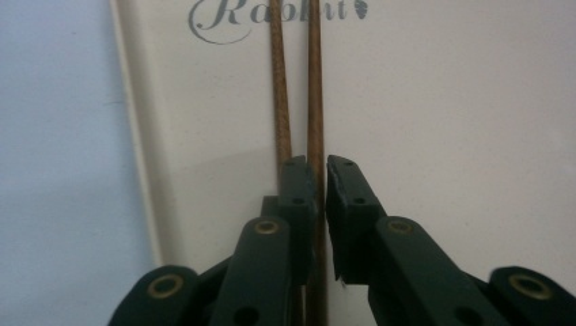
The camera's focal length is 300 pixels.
Judging by eye, point <144, 211> is 108 mm from the camera.
Measured from the camera, point <429, 106> is 157 mm away.
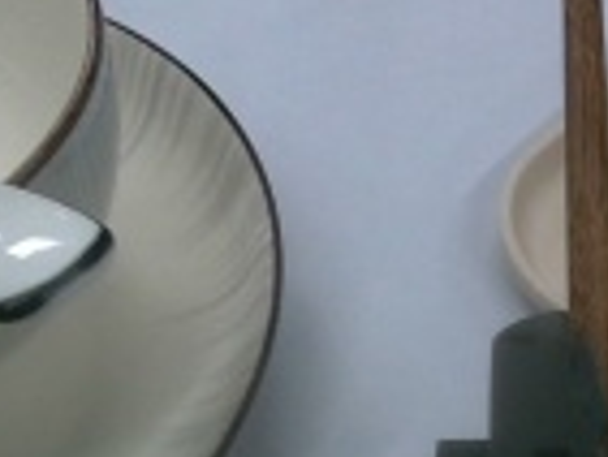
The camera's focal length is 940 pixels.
Judging by eye, point <140, 381> is 199 mm from the camera.
Measured from the camera, point <398, 15> is 283 mm away.
